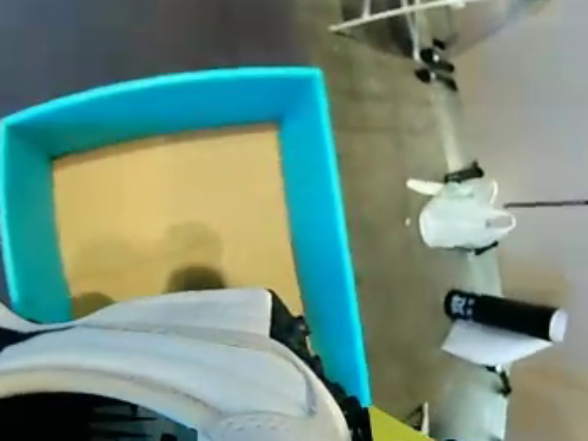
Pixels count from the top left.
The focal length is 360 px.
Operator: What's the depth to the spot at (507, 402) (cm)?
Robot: 148.6
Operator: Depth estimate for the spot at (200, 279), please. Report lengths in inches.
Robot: 15.9
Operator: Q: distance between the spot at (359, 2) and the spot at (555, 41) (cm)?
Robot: 87.1
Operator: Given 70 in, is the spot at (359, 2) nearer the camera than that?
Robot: Yes
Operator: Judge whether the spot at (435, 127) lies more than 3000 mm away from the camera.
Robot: No
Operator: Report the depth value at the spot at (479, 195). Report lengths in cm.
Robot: 125.8
